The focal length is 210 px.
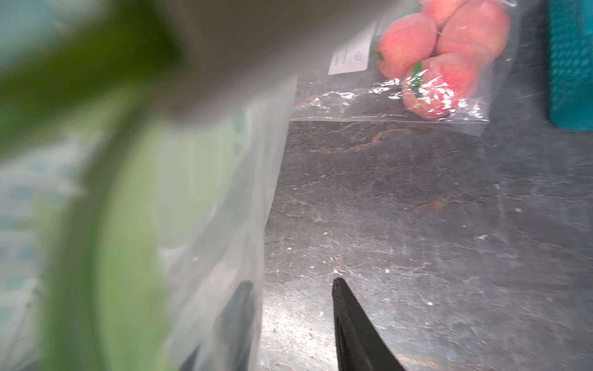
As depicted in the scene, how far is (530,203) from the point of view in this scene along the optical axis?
23.8 centimetres

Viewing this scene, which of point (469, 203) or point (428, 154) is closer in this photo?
point (469, 203)

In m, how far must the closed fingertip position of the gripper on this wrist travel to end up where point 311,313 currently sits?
0.222

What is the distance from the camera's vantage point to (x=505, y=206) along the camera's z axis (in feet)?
0.802

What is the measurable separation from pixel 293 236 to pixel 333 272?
7.4cm

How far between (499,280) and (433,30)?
291 millimetres

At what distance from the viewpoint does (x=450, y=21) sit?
0.850 ft

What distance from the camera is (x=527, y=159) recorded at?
0.249 m

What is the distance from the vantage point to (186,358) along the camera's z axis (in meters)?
0.306

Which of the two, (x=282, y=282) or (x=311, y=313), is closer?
(x=311, y=313)

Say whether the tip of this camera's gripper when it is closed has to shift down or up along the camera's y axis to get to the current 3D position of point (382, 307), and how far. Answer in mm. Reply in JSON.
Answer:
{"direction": "down", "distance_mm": 97}

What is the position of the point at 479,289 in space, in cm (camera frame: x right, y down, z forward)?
(21.1, 11.5, 23.4)

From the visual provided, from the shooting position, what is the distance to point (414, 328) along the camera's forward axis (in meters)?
0.243

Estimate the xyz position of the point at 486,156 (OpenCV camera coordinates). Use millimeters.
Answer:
(246, -27, 262)

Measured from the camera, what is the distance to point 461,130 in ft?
0.912

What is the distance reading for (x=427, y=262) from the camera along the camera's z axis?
255 mm

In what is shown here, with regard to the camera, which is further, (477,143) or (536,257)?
(477,143)

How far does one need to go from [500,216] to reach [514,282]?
2.59 inches

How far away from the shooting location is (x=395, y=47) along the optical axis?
10.81 inches

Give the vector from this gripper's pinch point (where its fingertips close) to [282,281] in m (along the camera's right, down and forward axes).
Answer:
(-0.015, 0.088, 0.208)

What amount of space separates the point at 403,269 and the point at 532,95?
0.858ft

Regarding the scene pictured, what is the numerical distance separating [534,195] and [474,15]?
0.675ft

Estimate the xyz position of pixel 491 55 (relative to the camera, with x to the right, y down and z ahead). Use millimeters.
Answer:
(237, -137, 245)

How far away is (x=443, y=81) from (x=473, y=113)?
0.047 meters

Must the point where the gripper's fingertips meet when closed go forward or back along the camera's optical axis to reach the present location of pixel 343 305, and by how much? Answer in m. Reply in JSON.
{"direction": "back", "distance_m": 0.017}
